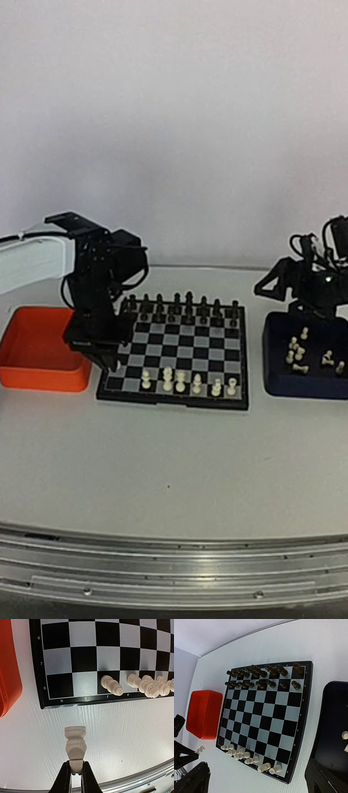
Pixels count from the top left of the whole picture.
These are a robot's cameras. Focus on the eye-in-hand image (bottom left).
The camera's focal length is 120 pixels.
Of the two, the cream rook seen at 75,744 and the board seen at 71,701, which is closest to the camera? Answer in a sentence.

Between the cream rook seen at 75,744 and the board seen at 71,701, the lens is nearest to the cream rook.

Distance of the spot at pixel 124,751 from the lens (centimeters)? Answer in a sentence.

The z-distance from the camera to the spot at pixel 124,751 is 25 cm.

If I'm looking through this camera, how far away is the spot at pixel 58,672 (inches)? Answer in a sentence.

Seen from the camera, the spot at pixel 58,672 lies at a depth of 6 in.

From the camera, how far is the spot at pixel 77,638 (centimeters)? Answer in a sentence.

Relative to the camera, the spot at pixel 77,638 sits at a depth of 13 cm.

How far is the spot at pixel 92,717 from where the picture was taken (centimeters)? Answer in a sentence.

The z-distance from the camera to the spot at pixel 92,717 is 20 cm.

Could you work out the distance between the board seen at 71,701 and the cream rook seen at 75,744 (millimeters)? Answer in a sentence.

A string stretched from the board seen at 71,701 to the cream rook seen at 75,744 would measure 85 mm.

